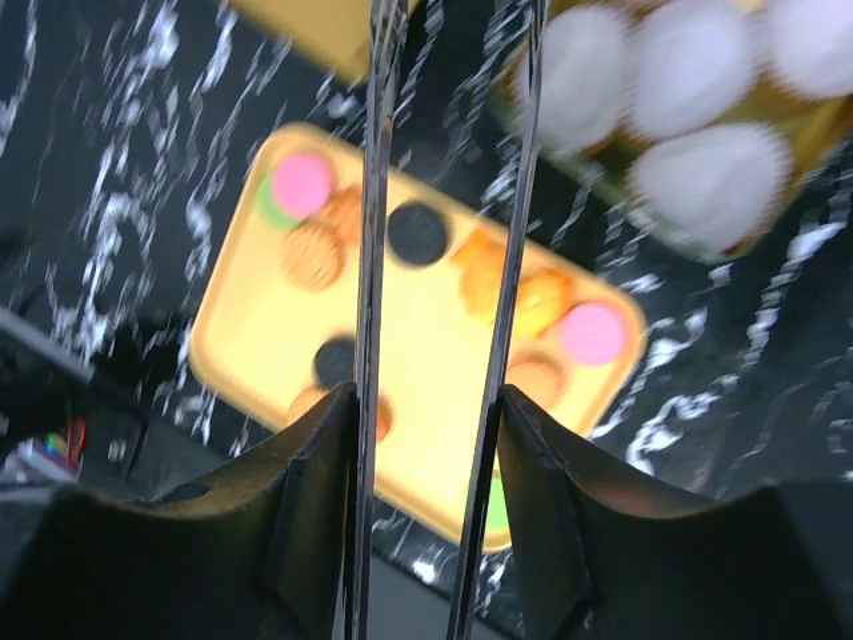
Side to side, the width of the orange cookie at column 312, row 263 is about 46 mm.
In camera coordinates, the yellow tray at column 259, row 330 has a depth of 422 mm.
